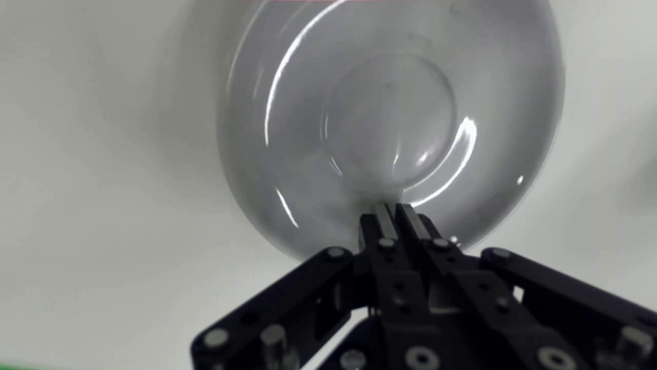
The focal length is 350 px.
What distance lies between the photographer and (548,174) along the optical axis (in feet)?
0.617

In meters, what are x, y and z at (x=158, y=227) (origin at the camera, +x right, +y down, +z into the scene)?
(-0.077, 0.020, 0.164)

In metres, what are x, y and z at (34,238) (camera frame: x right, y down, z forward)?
(-0.128, 0.024, 0.156)

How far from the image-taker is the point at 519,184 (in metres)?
0.186

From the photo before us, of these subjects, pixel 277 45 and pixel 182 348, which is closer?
pixel 277 45

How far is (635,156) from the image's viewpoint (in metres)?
0.193

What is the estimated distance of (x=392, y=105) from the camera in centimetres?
16.1

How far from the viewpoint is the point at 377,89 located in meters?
0.157

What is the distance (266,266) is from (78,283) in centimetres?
8.9

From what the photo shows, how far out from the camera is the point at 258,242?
0.176 meters

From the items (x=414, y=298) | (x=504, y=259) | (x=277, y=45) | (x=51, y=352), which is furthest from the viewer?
(x=51, y=352)

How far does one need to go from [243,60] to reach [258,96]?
0.051 ft

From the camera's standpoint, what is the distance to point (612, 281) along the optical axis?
229 mm

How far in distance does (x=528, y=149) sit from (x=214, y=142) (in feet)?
0.505

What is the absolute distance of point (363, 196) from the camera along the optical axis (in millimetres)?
176

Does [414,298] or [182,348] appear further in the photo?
[182,348]

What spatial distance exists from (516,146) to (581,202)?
61mm

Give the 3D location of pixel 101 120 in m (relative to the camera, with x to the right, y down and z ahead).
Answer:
(-0.089, -0.026, 0.141)

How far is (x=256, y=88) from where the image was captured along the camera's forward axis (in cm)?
14.7

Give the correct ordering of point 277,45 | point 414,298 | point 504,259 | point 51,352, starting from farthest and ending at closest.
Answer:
point 51,352 > point 277,45 > point 504,259 > point 414,298

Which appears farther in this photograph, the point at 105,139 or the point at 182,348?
the point at 182,348

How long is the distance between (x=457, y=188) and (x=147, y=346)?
0.608ft

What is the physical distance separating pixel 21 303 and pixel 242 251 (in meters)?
0.106
